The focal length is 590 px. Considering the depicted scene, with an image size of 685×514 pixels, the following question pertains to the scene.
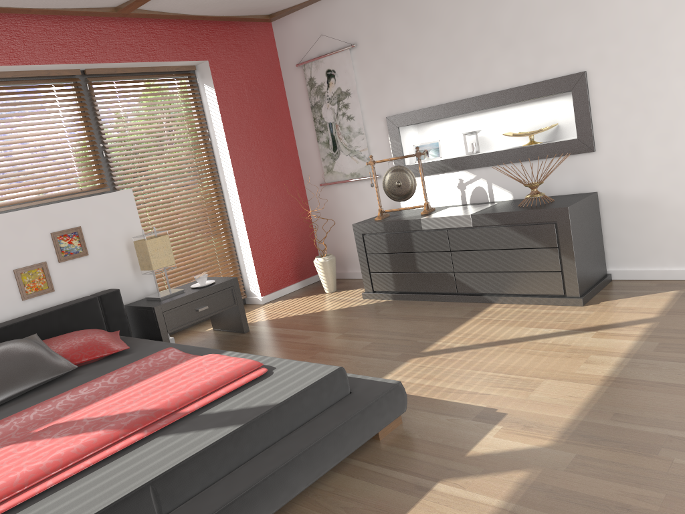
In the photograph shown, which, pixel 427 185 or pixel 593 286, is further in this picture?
pixel 427 185

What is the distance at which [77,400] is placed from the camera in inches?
103

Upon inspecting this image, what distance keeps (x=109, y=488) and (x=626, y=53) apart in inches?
140

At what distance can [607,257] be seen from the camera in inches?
156

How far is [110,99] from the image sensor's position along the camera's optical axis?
4.50 m

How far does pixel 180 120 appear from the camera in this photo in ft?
16.0

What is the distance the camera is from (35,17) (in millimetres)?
3888

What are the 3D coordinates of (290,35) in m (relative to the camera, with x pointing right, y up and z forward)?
(-0.46, 1.98, 5.28)

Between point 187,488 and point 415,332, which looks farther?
point 415,332

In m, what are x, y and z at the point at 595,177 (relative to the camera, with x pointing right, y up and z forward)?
(1.66, 0.52, 3.88)

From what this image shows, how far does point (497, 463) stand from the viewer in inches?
83.0

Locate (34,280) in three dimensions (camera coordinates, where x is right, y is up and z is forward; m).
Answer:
(-1.95, -0.15, 3.75)

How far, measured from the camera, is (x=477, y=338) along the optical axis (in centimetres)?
336

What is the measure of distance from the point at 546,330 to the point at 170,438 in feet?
6.95

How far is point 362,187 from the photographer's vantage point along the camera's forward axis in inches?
204

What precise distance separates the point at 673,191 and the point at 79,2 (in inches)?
149

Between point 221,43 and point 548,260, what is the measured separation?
10.5 ft

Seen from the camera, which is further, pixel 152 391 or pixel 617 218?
pixel 617 218

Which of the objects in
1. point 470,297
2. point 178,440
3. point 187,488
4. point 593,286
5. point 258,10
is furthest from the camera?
point 258,10

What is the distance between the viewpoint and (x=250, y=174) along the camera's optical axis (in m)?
5.17

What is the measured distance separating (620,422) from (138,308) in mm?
3033

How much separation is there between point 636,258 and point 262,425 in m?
2.84

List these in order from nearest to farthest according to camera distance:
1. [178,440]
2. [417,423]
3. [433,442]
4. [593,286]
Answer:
1. [178,440]
2. [433,442]
3. [417,423]
4. [593,286]
